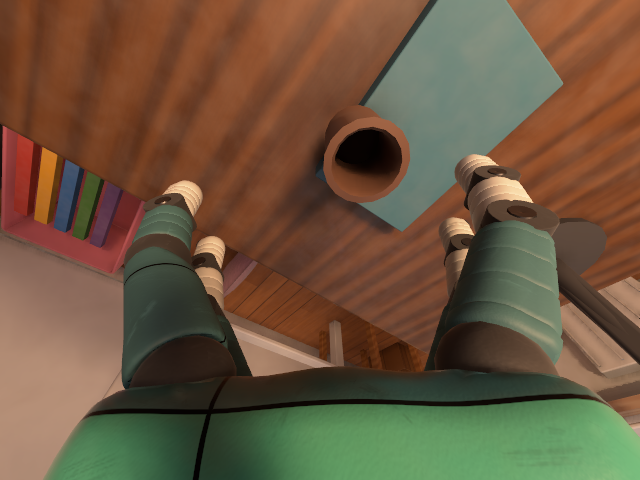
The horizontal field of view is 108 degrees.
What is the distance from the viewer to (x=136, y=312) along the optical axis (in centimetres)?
5.3

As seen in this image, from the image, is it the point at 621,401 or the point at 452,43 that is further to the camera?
the point at 621,401

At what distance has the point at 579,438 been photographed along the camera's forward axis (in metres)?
0.03

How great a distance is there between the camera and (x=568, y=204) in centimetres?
36.7

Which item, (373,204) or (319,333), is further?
(319,333)

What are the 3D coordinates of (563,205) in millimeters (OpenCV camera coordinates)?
(382, -54, 368)

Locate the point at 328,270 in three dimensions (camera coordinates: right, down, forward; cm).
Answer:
(1.6, 5.9, 45.1)

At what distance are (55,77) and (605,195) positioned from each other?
0.75m

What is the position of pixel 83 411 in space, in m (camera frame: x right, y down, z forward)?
(-1.043, 0.756, 1.035)

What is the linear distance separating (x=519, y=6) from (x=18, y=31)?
1.665ft

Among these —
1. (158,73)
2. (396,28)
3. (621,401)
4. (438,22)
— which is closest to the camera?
(438,22)

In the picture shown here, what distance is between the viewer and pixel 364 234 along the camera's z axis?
400 millimetres

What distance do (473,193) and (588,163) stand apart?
1.317 feet

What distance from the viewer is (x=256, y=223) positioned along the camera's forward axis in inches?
15.16

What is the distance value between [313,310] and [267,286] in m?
0.41

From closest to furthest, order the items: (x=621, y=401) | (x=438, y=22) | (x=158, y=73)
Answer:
(x=438, y=22) < (x=158, y=73) < (x=621, y=401)

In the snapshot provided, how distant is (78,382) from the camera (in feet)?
3.54

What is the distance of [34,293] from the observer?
3.823 feet

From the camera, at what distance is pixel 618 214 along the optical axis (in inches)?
14.89

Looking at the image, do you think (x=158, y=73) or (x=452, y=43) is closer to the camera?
(x=452, y=43)

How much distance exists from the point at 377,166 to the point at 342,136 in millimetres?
75

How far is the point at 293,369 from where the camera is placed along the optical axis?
1.84 m

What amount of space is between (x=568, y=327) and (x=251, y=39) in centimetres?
238.1
